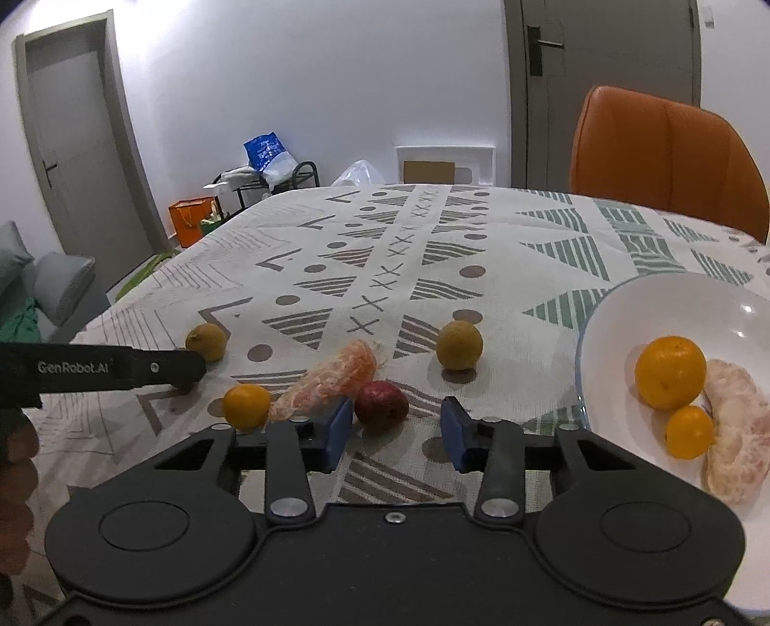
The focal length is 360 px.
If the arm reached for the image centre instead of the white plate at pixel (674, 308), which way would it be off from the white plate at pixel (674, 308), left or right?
Left.
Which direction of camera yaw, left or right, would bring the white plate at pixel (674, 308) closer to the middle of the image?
Right.
